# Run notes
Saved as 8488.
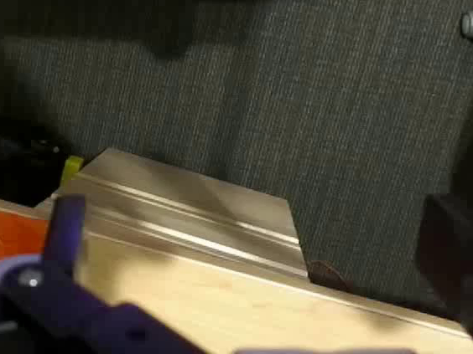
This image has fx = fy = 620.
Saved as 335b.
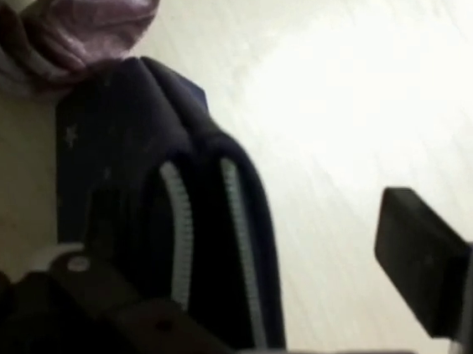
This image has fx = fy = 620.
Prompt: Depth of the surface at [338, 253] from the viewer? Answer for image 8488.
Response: 1.42 m, roughly.

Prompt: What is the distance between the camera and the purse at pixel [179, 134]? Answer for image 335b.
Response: I'd say 0.15 m.

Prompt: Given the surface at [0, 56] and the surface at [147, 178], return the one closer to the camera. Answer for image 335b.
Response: Pretty sure it's the surface at [147, 178].

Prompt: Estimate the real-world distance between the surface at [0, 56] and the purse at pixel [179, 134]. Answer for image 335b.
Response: Around 0.10 m.

